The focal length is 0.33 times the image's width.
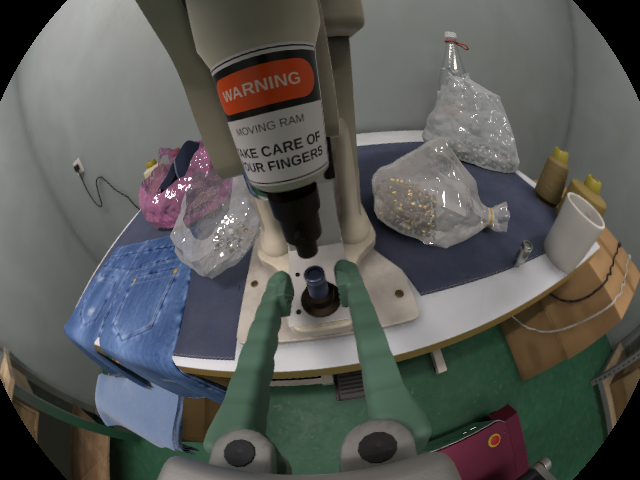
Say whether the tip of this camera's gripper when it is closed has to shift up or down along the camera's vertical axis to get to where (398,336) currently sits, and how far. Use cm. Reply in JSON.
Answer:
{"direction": "down", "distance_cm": 5.7}

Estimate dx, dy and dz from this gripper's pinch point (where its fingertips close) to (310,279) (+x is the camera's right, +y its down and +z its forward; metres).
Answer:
(-0.002, -0.003, -0.010)

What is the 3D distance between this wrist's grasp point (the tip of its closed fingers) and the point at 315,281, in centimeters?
1.1

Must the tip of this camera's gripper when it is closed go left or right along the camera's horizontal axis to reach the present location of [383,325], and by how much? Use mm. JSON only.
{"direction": "right", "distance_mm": 64}

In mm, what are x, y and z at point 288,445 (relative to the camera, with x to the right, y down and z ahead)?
(-127, 828, 550)

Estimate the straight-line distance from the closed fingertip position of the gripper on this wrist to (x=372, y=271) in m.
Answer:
0.086

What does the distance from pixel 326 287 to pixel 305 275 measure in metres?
0.022

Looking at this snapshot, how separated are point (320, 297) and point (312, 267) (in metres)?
0.028

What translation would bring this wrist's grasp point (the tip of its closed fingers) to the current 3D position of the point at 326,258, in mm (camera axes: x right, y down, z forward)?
(12, -13, 60)

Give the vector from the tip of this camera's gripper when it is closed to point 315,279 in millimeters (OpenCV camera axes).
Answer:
(2, -3, -10)

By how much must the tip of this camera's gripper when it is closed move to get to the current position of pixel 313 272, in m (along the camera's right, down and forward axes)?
(0.000, -0.007, -0.002)

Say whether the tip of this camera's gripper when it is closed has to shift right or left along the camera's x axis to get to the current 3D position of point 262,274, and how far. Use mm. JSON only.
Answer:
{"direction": "left", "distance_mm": 65}

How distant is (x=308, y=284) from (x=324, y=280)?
1.3cm

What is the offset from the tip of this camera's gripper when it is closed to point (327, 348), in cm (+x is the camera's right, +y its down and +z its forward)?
(1.2, 6.8, 0.8)

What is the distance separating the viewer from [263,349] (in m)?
0.082

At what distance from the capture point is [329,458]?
1.625 ft

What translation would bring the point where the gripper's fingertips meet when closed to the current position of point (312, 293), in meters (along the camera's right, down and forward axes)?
(-0.001, 0.011, 0.002)

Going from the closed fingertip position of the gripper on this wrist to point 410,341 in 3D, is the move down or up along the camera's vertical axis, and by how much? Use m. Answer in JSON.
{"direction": "down", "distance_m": 0.061}

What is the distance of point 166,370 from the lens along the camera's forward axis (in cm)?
16.5

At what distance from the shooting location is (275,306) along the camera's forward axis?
0.403ft
